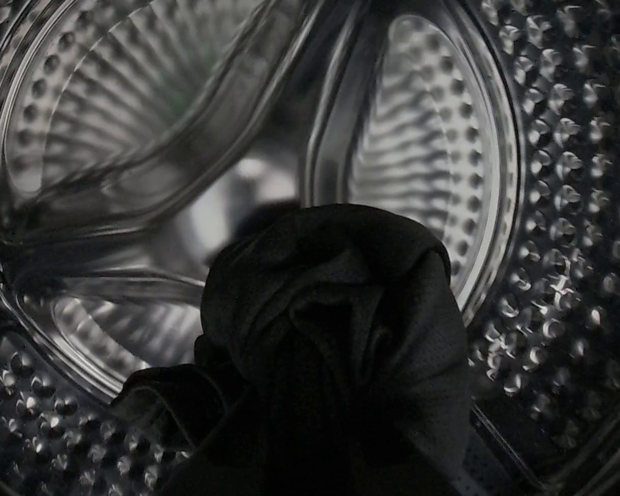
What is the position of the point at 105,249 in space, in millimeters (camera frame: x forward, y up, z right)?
(161, -3, -149)

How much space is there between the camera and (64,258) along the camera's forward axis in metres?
0.161

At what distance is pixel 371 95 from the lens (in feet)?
0.544

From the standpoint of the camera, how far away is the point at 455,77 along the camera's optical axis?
0.623ft

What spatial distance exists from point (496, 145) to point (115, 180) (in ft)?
1.046

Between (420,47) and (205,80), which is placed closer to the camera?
(205,80)

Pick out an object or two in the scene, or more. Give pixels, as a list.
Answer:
- dark bunched garment [343, 318]
- drum [586, 95]

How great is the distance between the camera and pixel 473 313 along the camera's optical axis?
25.7 cm

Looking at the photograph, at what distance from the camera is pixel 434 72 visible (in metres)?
0.187

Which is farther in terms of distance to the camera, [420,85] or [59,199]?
[420,85]

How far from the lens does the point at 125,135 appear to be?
143mm

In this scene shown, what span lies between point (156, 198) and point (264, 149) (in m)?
0.076

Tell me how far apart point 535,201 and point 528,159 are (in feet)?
0.127

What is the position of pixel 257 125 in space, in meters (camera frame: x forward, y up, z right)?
(0.143, 0.072, -0.031)

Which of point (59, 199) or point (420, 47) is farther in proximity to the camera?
point (420, 47)

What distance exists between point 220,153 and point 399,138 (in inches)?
4.64

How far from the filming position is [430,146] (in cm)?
17.1

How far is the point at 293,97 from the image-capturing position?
146mm
